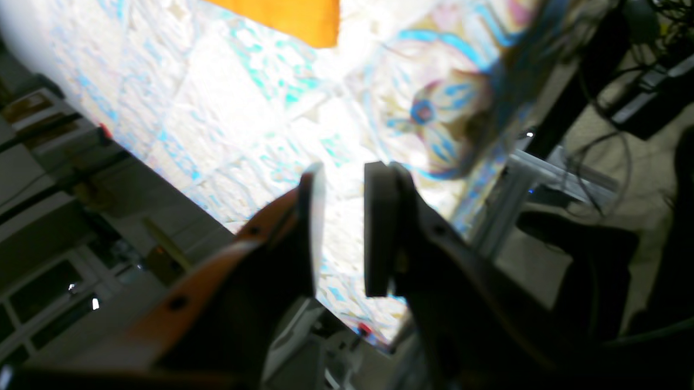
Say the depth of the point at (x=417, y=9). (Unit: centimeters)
about 15.2 centimeters

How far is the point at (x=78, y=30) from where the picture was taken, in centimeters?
about 48.7 centimeters

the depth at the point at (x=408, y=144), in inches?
about 8.0 inches

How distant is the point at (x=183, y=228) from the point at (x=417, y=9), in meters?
about 2.829 meters

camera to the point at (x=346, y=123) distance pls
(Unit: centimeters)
about 23.0 centimeters

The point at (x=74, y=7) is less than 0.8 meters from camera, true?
yep

